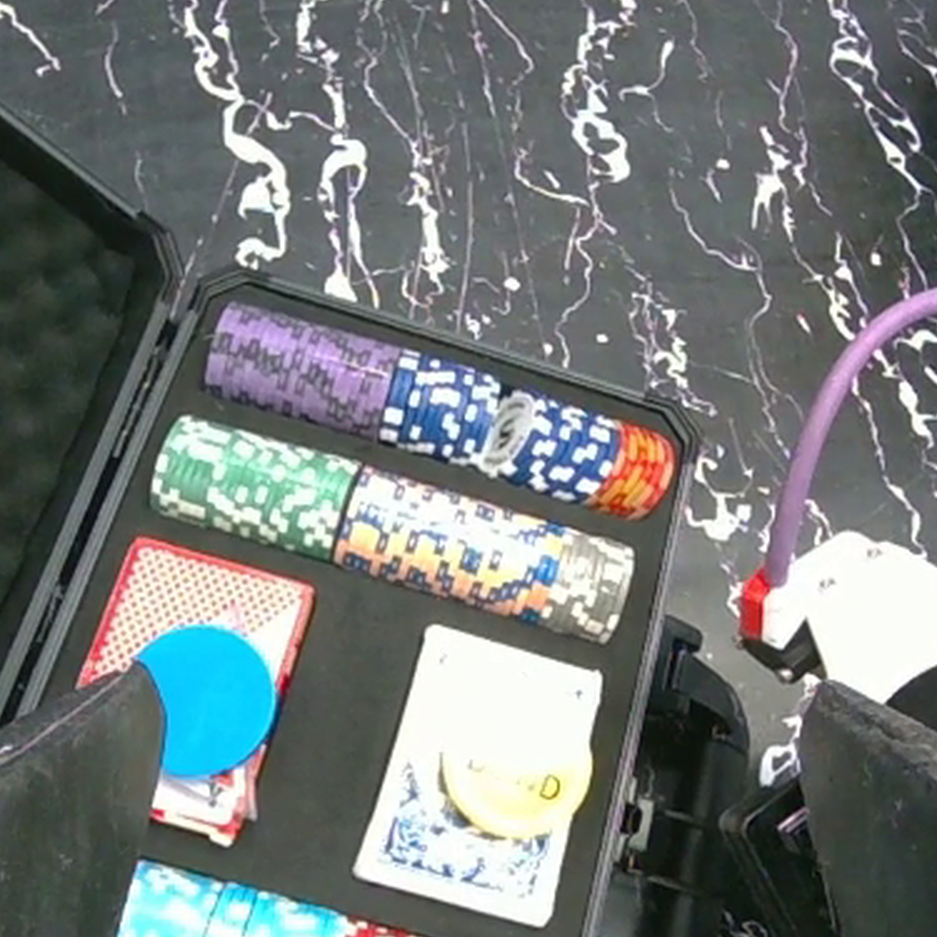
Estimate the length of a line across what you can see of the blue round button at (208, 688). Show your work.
True size ≈ 4.8 cm
Opposite edges: (195, 624), (226, 768)
Size in pixels = √((226 − 195)² + (768 − 624)²) = 147 px
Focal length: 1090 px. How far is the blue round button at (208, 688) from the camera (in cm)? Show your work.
Depth = focal length × true size / size in pixels = 1090 × 4.8 / 147 = 35.6 cm
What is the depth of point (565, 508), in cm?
41.3
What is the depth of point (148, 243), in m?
0.411
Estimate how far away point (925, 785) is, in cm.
10.5
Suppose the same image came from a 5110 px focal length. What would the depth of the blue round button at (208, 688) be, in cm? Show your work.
Depth = focal length × true size / size in pixels = 5110 × 4.8 / 147 = 166.9 cm
